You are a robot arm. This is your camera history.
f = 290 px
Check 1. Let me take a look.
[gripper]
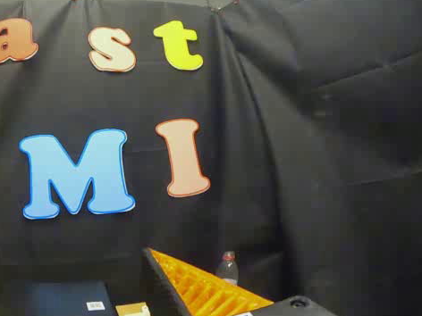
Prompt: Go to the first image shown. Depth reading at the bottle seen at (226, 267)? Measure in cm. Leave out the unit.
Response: 64.3

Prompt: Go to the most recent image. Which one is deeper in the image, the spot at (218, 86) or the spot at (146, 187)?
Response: spot at (218, 86)

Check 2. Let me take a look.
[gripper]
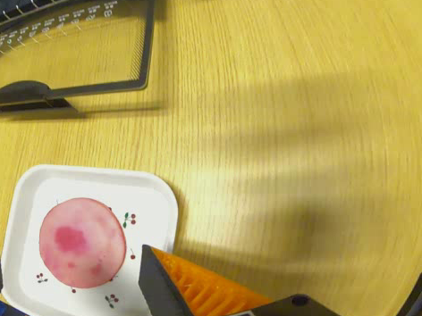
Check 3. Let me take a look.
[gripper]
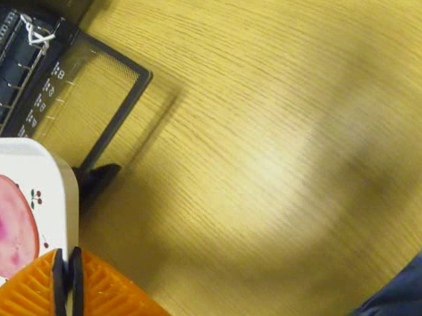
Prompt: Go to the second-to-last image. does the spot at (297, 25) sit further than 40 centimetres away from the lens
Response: no

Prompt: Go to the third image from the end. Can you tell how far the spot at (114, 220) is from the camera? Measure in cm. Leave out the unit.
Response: 81.0

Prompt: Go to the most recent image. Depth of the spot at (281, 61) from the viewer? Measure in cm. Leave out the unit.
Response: 20.1

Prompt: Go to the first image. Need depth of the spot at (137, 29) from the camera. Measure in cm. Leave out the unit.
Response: 105.4

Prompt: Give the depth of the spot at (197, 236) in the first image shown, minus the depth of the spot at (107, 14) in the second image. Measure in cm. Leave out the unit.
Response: 72.5

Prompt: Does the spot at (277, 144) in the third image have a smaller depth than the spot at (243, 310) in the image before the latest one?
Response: no

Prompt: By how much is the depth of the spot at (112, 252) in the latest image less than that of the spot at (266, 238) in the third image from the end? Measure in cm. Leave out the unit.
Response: 75.4

